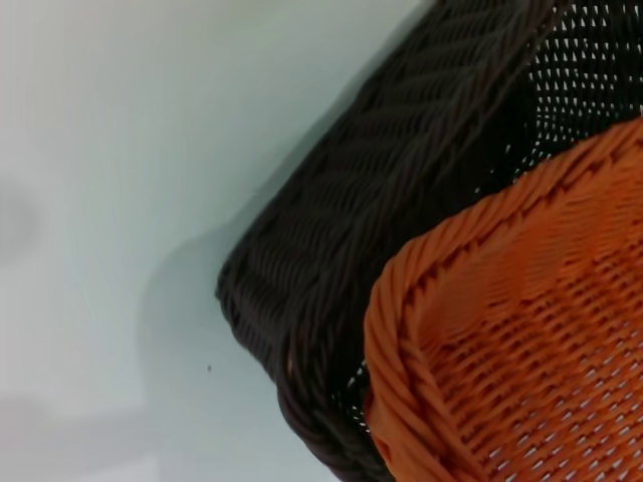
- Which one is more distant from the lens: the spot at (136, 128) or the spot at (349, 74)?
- The spot at (349, 74)
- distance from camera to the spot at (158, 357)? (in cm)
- 29 cm
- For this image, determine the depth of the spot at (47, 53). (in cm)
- 21 cm
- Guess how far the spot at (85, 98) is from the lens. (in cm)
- 22 cm
